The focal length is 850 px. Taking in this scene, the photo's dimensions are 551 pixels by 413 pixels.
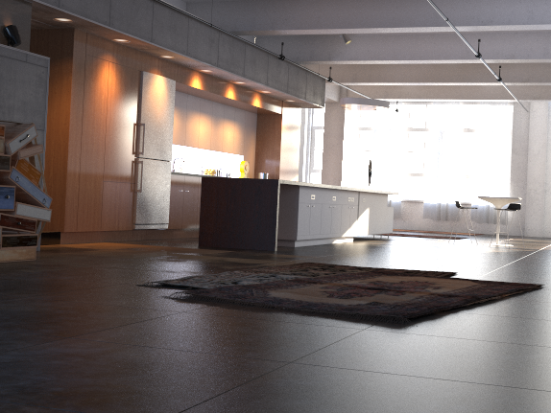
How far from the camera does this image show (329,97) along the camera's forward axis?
2171 centimetres

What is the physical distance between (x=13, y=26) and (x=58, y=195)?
2490 mm

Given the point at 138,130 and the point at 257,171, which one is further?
the point at 257,171

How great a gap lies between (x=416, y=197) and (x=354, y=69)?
640 centimetres

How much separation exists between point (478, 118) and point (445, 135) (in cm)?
105

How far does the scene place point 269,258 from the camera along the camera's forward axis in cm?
995

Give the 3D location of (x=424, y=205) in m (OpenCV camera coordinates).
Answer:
(4.29, -0.03, 24.18)

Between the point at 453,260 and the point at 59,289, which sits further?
the point at 453,260

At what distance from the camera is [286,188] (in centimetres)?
1251

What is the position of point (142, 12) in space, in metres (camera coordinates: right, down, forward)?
(-1.75, -2.56, 11.31)

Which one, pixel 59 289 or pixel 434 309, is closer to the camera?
pixel 434 309

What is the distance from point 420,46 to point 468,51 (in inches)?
36.4

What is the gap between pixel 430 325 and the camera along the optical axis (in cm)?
487

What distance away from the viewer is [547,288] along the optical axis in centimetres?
747

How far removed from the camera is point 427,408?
2.85 m

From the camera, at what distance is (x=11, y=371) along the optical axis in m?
3.23

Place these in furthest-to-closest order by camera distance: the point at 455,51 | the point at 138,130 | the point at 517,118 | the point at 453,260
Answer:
the point at 517,118, the point at 455,51, the point at 138,130, the point at 453,260

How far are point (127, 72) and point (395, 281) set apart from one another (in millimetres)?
6108

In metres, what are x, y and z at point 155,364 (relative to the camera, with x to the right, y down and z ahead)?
(-0.48, 0.63, 3.45)

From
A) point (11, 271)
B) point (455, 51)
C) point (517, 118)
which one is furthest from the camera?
point (517, 118)

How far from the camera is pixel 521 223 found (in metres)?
23.4

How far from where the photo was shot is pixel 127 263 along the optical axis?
842 centimetres

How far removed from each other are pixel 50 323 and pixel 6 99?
5134 millimetres
